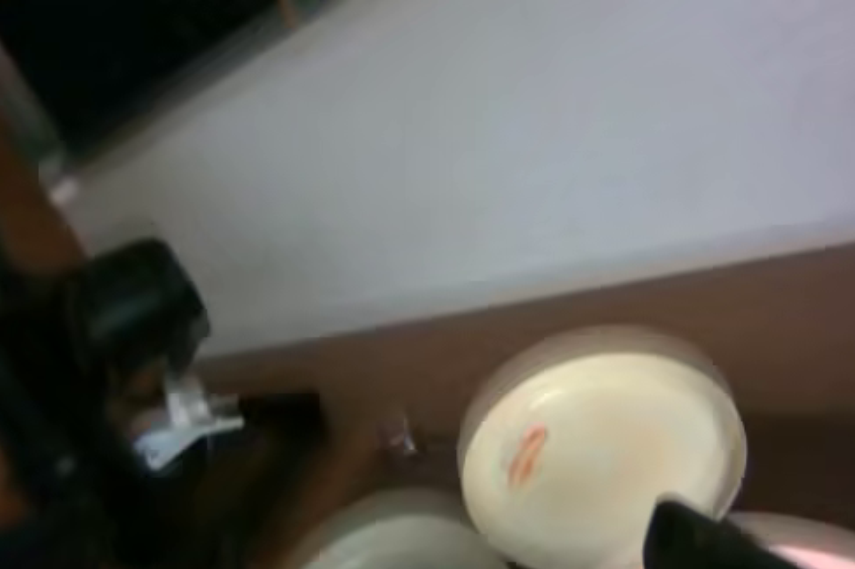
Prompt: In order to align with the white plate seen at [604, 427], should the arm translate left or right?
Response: right

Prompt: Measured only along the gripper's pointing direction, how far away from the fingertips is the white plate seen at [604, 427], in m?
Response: 0.275

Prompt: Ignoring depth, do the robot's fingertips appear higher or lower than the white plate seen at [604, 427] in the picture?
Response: lower

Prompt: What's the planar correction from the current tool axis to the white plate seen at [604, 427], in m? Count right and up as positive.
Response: 0.171, -0.179

